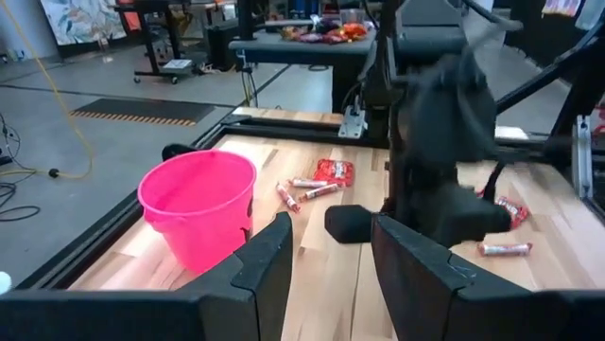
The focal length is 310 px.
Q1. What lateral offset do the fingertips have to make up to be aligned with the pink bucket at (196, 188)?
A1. 17.6 centimeters to the left

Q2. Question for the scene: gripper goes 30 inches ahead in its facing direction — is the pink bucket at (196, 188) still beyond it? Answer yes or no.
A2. No

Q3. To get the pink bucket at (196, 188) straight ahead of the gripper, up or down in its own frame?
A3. Down

